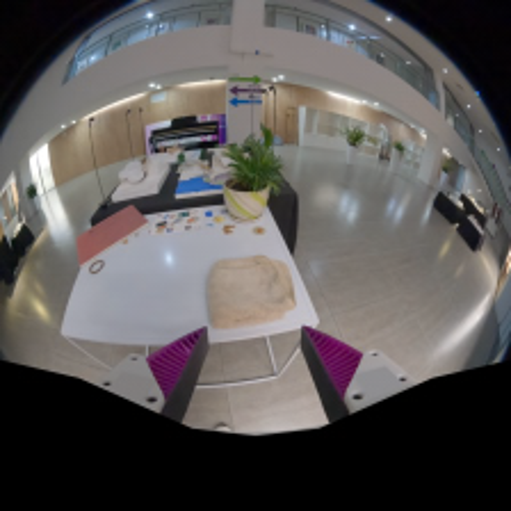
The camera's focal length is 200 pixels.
From the camera's view, the pink folder is on which side of the potted plant: left or right?
Left.
If my eyes are on the potted plant and I'm where the camera is, should I glance right or left to spot the pink folder?
Left.
